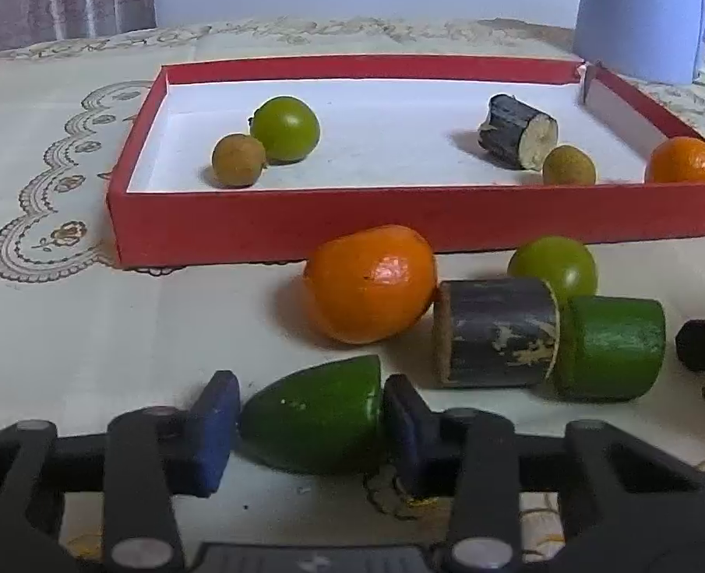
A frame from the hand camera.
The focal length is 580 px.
Prompt: For the point at (170, 323) and the point at (647, 377), which is farther from the camera?
Response: The point at (170, 323)

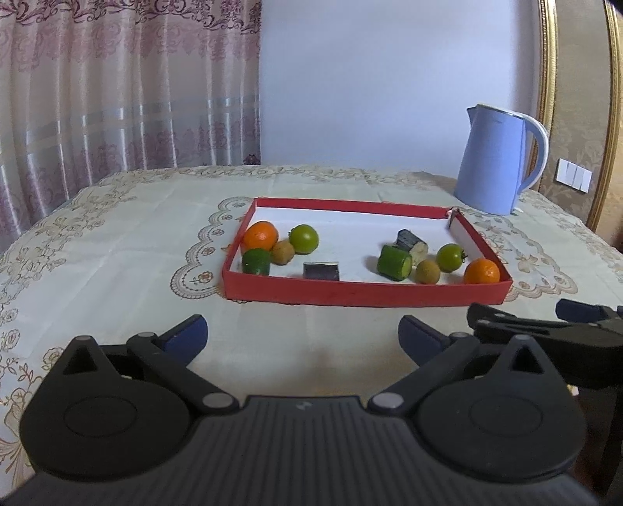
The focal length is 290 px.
Prompt: For the point at (291, 46) and the point at (121, 341), which is farther from the camera?
Response: The point at (291, 46)

